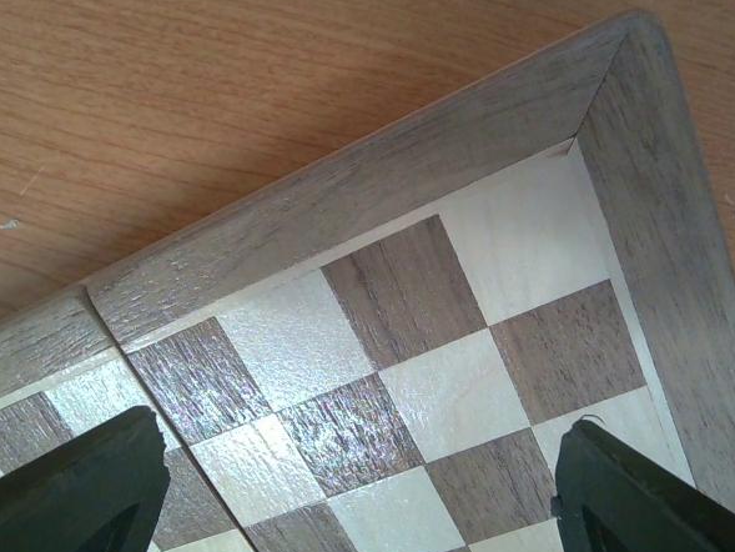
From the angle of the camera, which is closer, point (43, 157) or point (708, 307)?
point (708, 307)

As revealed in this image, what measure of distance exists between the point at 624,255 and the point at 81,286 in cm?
13.2

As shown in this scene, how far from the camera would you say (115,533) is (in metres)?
0.080

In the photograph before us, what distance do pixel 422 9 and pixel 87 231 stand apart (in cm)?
11.3

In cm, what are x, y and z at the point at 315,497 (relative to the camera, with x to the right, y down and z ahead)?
(-1.5, 6.2, 13.8)

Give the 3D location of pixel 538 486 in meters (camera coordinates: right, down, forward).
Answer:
(0.046, 0.057, 0.132)

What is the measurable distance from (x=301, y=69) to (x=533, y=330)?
0.289ft

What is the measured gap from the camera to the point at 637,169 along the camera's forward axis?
0.105m

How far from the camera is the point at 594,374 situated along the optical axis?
0.397ft

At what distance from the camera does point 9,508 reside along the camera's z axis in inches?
2.19

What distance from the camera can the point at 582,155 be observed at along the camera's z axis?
105mm

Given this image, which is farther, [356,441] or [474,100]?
[356,441]

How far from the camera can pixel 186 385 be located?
128 millimetres

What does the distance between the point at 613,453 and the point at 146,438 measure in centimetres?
7.7

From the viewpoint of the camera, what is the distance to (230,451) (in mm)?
134

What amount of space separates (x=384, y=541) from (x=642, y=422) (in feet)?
0.254

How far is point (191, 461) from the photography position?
136 mm

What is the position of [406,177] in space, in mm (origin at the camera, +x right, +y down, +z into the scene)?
(9, -22, 108)

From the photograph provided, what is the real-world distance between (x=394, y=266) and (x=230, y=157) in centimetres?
5.7

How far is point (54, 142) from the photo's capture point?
135 mm

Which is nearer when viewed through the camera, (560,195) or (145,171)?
(560,195)
